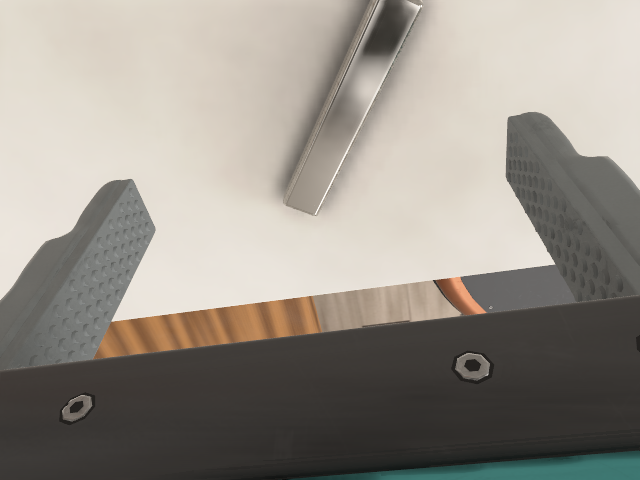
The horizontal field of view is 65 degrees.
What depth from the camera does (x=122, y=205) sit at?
0.468 ft

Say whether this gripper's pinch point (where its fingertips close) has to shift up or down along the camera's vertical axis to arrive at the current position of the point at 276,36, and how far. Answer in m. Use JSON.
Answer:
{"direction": "up", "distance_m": 0.052}

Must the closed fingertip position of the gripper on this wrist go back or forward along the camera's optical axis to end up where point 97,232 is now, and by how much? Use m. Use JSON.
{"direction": "back", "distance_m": 0.022}

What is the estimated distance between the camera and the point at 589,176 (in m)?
0.11

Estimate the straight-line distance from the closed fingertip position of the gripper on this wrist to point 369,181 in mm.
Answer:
59

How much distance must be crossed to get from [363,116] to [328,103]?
0.01 meters

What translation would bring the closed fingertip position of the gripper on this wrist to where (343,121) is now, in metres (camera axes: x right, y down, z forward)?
(0.009, -0.024, 0.031)

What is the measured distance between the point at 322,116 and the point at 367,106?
0.055 feet

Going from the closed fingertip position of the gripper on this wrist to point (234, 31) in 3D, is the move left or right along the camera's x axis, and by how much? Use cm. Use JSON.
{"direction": "left", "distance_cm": 2.9}

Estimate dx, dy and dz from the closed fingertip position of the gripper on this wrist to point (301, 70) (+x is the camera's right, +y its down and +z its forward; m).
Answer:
(-0.006, -0.042, 0.028)

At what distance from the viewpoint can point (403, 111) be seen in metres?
0.19

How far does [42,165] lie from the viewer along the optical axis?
0.671ft

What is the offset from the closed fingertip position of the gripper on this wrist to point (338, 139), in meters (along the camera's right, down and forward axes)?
(0.008, -0.019, 0.035)

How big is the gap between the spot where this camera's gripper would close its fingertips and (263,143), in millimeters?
54

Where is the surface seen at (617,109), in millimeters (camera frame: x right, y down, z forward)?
(111, -49, 186)

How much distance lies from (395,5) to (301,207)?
0.08 metres

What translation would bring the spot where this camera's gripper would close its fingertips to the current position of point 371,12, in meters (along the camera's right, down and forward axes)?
(0.017, -0.054, 0.009)

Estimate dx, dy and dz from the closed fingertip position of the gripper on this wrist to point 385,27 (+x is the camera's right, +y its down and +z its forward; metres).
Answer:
(0.022, -0.050, 0.012)

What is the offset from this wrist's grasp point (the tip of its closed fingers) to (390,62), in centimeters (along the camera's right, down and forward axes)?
(2.5, -4.1, 1.8)

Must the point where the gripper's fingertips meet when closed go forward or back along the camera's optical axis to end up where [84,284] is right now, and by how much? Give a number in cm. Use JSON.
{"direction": "back", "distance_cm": 3.1}
